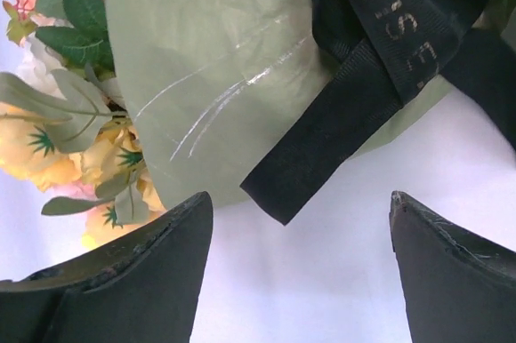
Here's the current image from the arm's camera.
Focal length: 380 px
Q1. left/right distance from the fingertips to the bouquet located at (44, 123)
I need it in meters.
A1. Something like 0.161 meters left.

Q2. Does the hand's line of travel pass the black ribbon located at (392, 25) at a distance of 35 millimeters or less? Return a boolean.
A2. false

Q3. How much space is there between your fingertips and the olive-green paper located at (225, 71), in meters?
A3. Around 0.062 meters to the olive-green paper located at (225, 71).

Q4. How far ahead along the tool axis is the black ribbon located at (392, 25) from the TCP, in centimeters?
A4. 2.2 centimeters.

